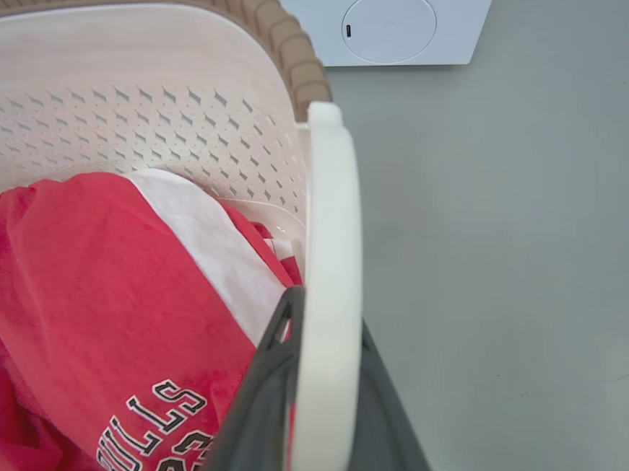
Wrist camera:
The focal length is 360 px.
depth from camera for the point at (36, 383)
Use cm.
16.5 centimeters
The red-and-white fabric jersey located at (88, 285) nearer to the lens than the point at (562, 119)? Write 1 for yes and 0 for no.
1
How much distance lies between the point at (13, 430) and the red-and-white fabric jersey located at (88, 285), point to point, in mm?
86 millimeters
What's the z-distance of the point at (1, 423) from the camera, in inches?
6.9 inches
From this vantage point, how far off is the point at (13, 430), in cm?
17.5 centimeters
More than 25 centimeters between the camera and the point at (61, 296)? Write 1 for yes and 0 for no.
0
